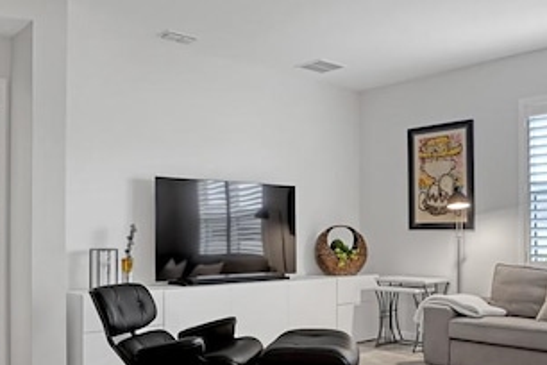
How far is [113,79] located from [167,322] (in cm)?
202

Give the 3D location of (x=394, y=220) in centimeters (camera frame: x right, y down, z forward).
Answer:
(133, 42, 677)

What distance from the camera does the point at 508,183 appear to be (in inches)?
224

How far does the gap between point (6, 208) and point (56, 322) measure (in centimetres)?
95

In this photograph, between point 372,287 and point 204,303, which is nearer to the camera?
point 204,303

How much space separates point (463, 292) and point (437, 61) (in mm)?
2261

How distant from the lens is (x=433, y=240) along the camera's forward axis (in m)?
6.32

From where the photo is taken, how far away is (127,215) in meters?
5.33

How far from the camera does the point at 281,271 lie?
6088 mm

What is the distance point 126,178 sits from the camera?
17.5 feet

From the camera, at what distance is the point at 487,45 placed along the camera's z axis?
5.44m

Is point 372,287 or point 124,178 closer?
point 124,178

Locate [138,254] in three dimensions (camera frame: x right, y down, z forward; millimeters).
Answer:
(-1118, 615, 5355)

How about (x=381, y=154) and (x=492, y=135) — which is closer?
(x=492, y=135)

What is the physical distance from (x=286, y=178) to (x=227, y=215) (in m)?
0.98

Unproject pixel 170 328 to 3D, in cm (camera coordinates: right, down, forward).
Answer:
(-80, 115, 495)

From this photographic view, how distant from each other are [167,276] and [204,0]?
2.24 meters

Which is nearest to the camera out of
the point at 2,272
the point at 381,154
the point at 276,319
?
the point at 2,272

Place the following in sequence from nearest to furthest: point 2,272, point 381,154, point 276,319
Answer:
1. point 2,272
2. point 276,319
3. point 381,154

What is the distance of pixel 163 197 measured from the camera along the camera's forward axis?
5.40 m

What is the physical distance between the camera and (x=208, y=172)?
5867 millimetres

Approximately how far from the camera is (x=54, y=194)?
456cm

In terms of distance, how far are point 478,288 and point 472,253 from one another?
0.35 meters
